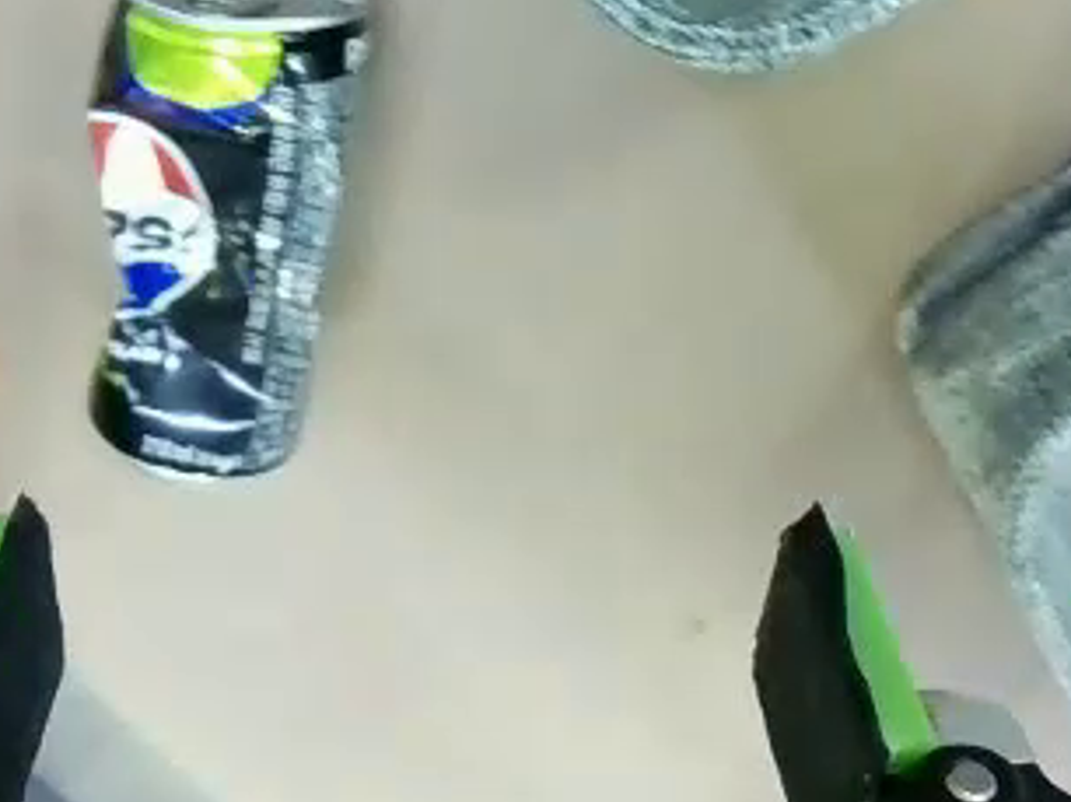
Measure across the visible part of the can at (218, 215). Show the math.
Actual size: about 4.8 cm
Edges: (99, 194), (330, 236)
Size in pixels = sqrt((330 - 99)^2 + (236 - 194)^2) = 235 px
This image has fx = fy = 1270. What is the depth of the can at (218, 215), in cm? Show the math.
Distance from the camera = focal length * actual size / size in pixels = 1270 * 4.8 / 235 = 25.9 cm
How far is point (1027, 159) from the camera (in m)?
0.27
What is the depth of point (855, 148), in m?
0.27
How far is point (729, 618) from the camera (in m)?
0.33
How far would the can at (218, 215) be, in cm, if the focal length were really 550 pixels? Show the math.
Distance from the camera = focal length * actual size / size in pixels = 550 * 4.8 / 235 = 11.2 cm
